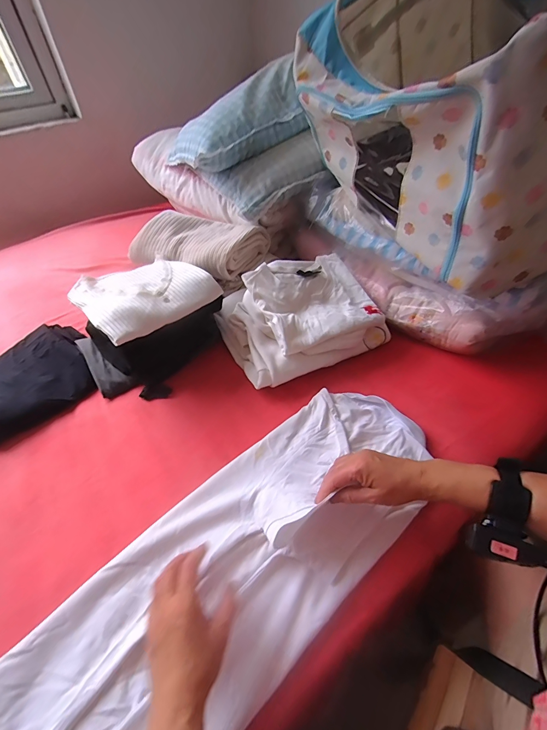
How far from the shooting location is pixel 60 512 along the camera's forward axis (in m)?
0.512

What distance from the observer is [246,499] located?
0.508 metres

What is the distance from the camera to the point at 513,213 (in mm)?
473

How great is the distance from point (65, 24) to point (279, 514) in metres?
1.463

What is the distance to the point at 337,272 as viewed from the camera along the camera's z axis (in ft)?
2.469

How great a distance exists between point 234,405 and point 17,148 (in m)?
1.180

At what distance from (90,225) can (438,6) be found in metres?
1.002

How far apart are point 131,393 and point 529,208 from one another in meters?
0.719

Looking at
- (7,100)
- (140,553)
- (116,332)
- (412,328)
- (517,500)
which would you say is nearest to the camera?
(517,500)

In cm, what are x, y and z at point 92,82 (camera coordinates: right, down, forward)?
(-59.6, -92.9, 111.2)

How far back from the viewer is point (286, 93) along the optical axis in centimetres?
77.9

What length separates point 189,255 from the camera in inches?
29.56

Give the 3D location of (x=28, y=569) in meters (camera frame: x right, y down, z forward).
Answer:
(-0.337, 0.282, 0.466)

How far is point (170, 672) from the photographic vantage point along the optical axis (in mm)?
311

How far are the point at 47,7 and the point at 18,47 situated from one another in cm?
15.1

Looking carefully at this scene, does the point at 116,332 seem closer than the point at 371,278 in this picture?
Yes

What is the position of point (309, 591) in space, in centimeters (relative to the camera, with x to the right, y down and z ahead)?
(4.7, 29.2, 43.6)

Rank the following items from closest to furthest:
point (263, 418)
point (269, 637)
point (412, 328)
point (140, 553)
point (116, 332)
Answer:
point (269, 637)
point (140, 553)
point (116, 332)
point (263, 418)
point (412, 328)

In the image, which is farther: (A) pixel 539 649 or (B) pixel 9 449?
(B) pixel 9 449

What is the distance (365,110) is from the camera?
0.510 metres

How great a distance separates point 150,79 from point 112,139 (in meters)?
0.253

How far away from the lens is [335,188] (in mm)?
778

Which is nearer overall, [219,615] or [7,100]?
[219,615]
